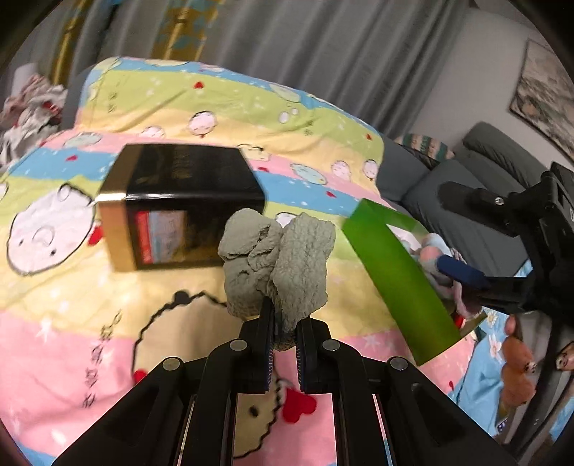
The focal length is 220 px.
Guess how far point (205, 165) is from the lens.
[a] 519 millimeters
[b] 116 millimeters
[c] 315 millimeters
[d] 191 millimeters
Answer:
[d]
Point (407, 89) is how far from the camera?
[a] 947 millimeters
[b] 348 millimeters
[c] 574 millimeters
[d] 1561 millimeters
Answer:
[a]
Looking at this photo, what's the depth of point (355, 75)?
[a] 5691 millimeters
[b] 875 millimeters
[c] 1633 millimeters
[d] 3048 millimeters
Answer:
[b]
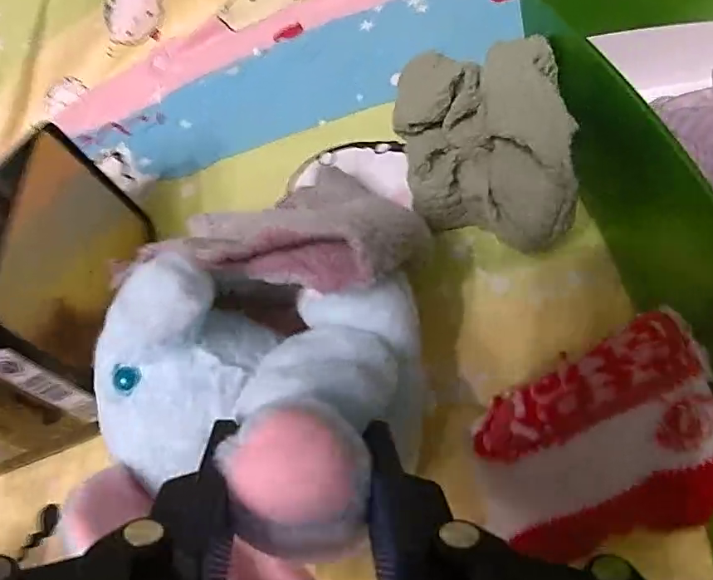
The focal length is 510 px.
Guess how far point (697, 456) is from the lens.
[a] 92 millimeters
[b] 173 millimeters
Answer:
[a]
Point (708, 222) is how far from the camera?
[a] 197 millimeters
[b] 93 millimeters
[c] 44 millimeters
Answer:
[b]
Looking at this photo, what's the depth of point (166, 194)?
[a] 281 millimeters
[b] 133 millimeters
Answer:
[a]
